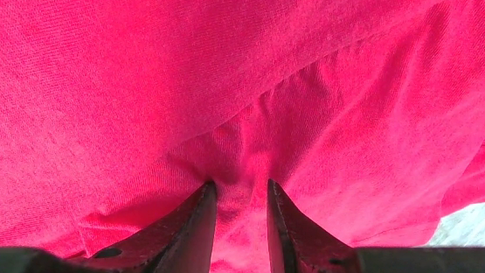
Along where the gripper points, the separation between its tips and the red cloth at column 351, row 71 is 0.02 metres.
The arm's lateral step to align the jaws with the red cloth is 0.04 metres to the right.
